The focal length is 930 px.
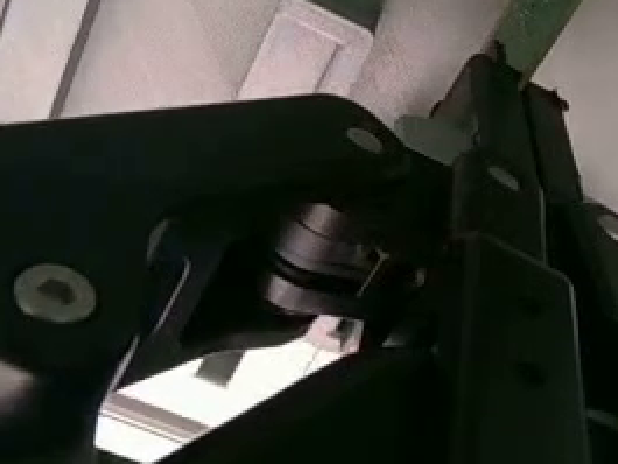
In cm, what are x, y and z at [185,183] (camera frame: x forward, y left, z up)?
(9.7, 1.2, 0.5)

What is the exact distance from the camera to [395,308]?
0.12 m

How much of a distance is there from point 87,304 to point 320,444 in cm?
2.2

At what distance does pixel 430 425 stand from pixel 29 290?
3.5cm

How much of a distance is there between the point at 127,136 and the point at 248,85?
0.240 ft

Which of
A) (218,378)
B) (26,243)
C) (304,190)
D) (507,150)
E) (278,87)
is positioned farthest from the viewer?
(218,378)

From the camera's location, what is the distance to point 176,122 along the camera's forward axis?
10.5 cm

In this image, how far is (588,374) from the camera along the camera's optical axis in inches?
4.22

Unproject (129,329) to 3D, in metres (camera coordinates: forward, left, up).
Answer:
(0.078, 0.014, -0.008)

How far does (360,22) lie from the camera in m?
0.16

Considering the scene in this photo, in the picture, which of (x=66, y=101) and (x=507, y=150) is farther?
(x=66, y=101)

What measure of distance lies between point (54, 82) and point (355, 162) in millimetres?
85

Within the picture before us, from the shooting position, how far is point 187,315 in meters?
0.10

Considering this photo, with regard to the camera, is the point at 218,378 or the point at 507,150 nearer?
the point at 507,150

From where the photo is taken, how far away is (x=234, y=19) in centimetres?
17.2

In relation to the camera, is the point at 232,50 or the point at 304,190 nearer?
the point at 304,190

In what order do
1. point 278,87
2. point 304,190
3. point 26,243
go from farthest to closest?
1. point 278,87
2. point 304,190
3. point 26,243

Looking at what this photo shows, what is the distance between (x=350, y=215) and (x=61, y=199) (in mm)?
36

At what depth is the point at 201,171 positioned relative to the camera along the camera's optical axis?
3.90 inches

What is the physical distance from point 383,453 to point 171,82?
11.7cm

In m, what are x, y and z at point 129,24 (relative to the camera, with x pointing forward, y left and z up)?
(0.176, 0.033, 0.039)

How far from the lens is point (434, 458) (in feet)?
0.25

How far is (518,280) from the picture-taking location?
97mm
